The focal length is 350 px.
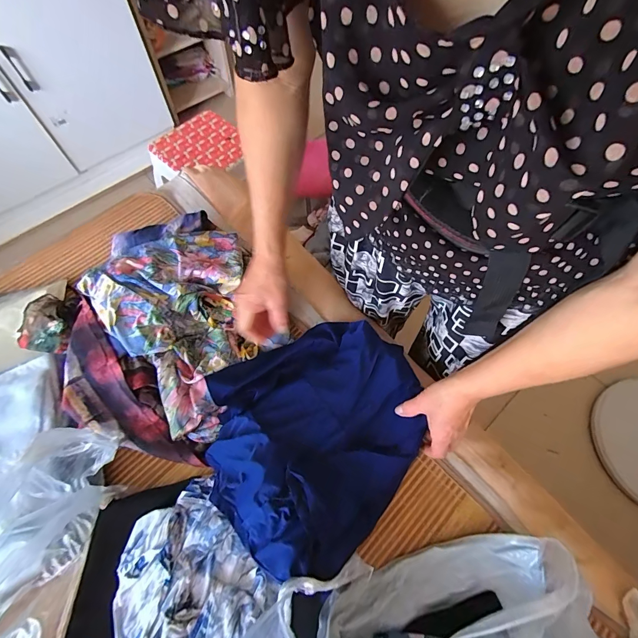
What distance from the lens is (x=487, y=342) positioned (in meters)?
0.420

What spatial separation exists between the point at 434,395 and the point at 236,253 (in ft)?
1.209

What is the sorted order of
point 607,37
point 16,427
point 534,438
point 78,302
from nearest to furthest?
point 607,37 < point 16,427 < point 78,302 < point 534,438

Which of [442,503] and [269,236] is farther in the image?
[442,503]

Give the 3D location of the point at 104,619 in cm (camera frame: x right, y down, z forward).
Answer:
(-24.1, 33.7, 39.0)

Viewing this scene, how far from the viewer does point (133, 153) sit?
1.382 m

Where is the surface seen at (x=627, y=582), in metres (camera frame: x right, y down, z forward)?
(0.382, 0.327, 0.430)

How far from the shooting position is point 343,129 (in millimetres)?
213

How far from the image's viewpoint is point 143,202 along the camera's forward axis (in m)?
0.659

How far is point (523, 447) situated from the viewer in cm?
102.2

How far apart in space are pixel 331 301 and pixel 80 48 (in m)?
1.302

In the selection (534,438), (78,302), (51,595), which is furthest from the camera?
(534,438)

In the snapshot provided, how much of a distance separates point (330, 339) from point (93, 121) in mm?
1275

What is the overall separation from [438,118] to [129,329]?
0.468 meters

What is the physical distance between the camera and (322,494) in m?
0.413

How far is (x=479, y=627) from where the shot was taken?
25.0 centimetres

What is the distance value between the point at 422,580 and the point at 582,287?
379 mm

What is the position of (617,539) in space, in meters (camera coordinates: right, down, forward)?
(0.746, 0.552, 0.869)

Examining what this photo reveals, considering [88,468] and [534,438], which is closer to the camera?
[88,468]

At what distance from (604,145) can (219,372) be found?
1.427 feet

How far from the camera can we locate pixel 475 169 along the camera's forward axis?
0.185 metres

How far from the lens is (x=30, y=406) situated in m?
0.456

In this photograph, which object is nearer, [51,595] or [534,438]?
[51,595]
